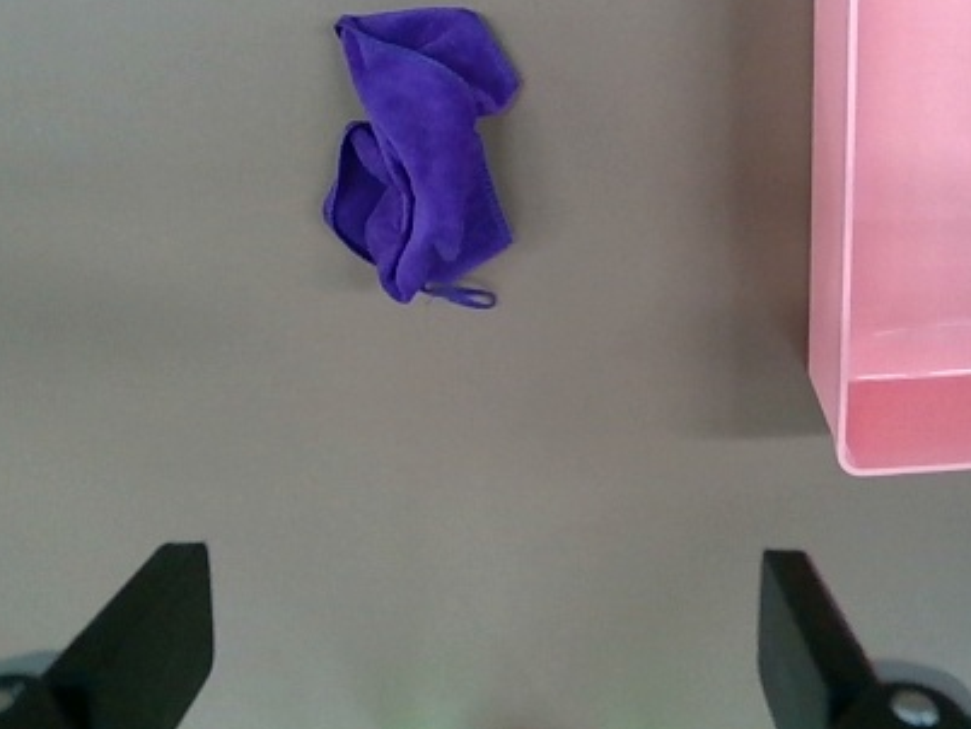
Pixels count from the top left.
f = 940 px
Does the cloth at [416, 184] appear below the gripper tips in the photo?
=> No.
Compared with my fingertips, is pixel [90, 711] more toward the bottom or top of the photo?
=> Pixel [90, 711] is closer to the bottom edge than the fingertips.
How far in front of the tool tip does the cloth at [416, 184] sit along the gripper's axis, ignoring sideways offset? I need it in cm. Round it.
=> About 35 centimetres.
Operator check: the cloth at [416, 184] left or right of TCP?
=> Should be left.
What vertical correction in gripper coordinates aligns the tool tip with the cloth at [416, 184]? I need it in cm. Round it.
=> Move the gripper 4 centimetres up.
